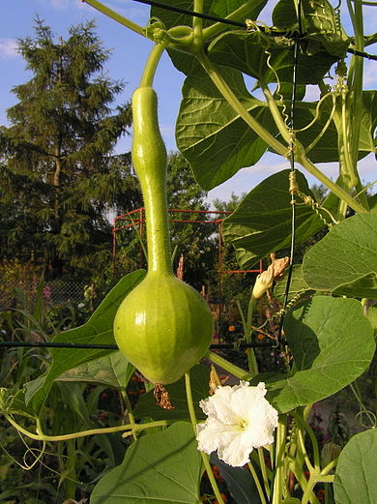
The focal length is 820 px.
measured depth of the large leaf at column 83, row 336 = 39.5 inches
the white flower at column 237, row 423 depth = 36.8 inches
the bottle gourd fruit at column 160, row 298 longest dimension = 12.0 inches
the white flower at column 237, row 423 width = 3.4 inches
